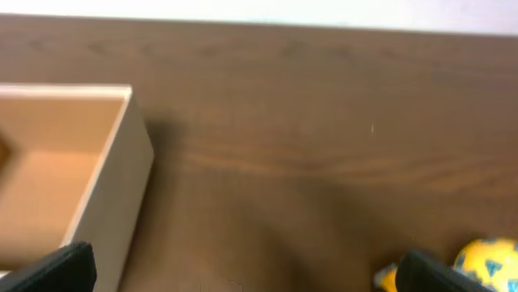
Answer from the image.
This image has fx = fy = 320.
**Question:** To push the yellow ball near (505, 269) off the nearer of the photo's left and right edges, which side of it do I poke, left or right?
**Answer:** Left

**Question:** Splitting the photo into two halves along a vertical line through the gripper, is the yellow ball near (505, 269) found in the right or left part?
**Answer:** Right

